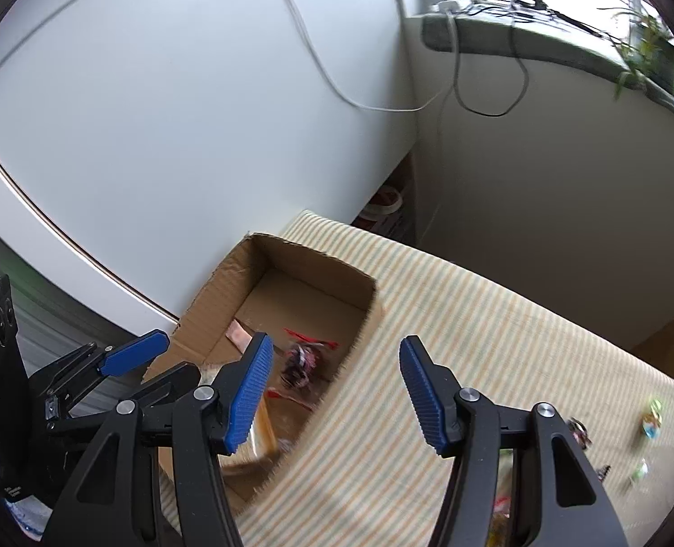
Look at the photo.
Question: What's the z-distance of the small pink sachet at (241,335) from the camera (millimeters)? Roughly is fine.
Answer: 292 mm

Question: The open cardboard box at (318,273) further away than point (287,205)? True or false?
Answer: false

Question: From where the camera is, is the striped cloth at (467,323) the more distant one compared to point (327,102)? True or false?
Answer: false

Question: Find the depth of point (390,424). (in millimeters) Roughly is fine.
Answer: 215 mm

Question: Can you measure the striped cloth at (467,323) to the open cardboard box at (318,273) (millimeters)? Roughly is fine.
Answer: 155 mm

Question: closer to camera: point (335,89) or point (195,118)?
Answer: point (195,118)

